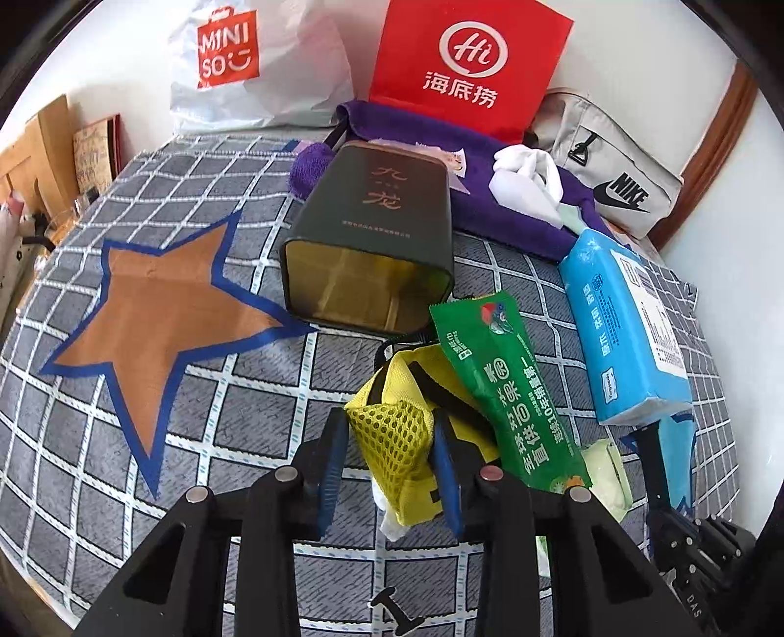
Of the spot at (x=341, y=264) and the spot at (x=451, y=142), the spot at (x=451, y=142) is lower.
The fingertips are 1.7 cm off the bed.
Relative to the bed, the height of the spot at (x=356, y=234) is 6.0 cm.
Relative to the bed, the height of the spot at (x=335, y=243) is 5.9 cm.
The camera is 14.4 cm above the bed.
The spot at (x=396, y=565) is 0.0 cm above the bed.
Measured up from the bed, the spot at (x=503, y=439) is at 3.4 cm.
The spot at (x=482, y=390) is 3.7 cm above the bed.
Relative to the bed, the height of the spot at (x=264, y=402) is 0.0 cm.
